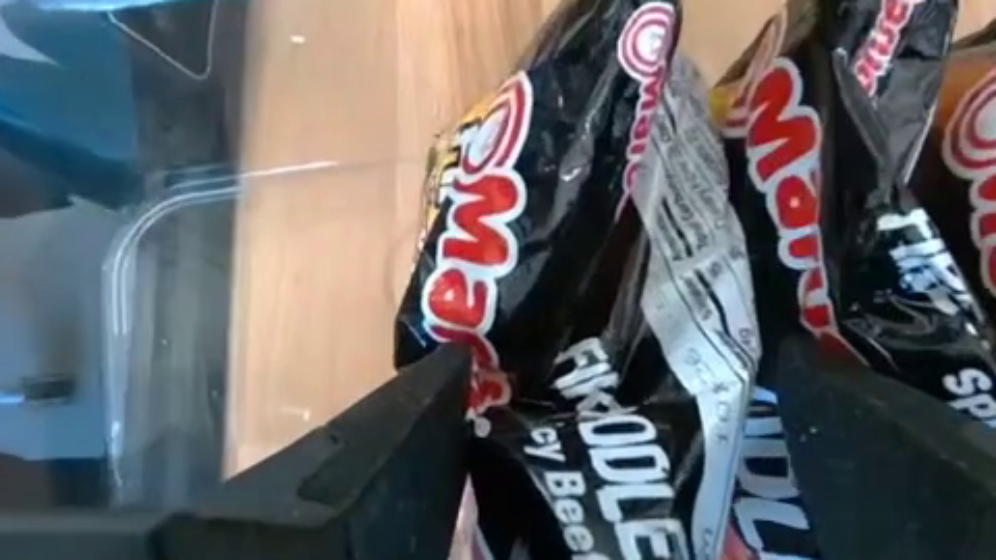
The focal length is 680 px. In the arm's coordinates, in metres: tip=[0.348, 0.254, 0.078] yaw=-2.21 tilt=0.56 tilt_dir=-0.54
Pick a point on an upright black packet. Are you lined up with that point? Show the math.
Upright black packet: at (609, 305)
Going straight down, the gripper lands at: (621, 381)
Offset right in the picture ≈ -0.001 m
Offset up in the picture ≈ 0.010 m
Picture right, in the arm's axes = (cos(yaw), sin(yaw)) = (cos(-2.21), sin(-2.21)) = (-0.597, -0.803)
Picture up, in the arm's axes = (-sin(yaw), cos(yaw)) = (0.803, -0.597)
Move = offset right × picture right + offset up × picture up = -0.001 × (-0.597, -0.803) + 0.010 × (0.803, -0.597) = (0.009, -0.005) m
Target = tip + move = (0.348, 0.254) + (0.009, -0.005) = (0.357, 0.249) m
Distance to move = √(0.009² + (-0.005)²) = 0.010 m
Lined up (within 0.02 m)? 0.010 < 0.02, so yes
